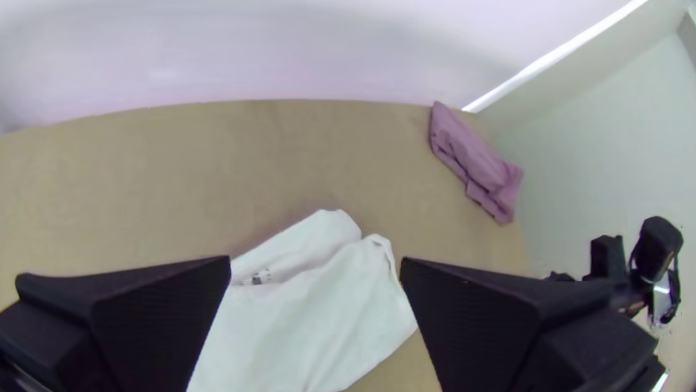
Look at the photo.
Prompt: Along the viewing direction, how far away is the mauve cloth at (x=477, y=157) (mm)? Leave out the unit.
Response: 577

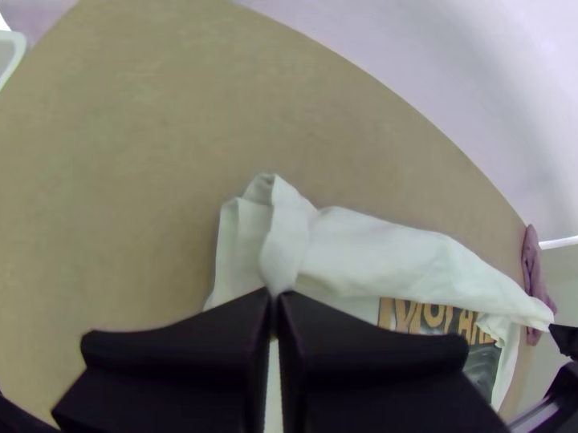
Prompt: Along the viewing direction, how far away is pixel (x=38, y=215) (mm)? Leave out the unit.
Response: 142

